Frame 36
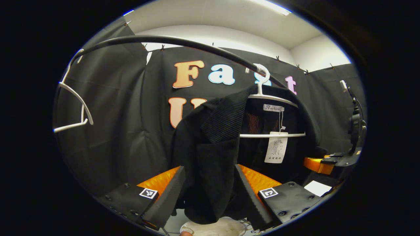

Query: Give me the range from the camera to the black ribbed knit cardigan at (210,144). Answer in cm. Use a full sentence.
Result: The distance between the lens and the black ribbed knit cardigan at (210,144) is 18.8 cm.
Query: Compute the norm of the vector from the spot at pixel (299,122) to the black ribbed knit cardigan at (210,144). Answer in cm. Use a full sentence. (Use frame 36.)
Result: The distance of the spot at pixel (299,122) from the black ribbed knit cardigan at (210,144) is about 20.7 cm.
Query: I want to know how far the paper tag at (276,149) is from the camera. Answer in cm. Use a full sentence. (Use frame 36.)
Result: The camera sees the paper tag at (276,149) at a depth of 19.2 cm.
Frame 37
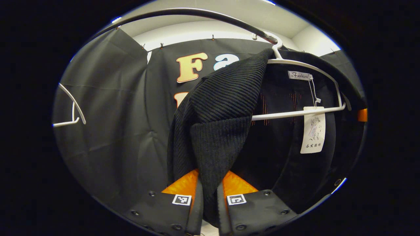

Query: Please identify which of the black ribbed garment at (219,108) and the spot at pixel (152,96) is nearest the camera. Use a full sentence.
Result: In this photo, of the black ribbed garment at (219,108) and the spot at pixel (152,96), the one closer to the camera is the black ribbed garment at (219,108).
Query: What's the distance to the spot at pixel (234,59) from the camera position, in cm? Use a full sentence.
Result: Measured from the camera, the spot at pixel (234,59) is 69.2 cm away.
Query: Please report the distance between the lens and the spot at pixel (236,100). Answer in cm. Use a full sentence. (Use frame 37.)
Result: From the lens, the spot at pixel (236,100) is about 8.9 cm away.
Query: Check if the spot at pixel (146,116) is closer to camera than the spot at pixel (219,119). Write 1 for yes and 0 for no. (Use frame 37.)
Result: 0
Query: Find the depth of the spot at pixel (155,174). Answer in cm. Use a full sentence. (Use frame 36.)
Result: The camera is separated from the spot at pixel (155,174) by 78.4 cm.
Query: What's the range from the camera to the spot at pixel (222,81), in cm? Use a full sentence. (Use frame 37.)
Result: The distance from the camera to the spot at pixel (222,81) is 10.1 cm.
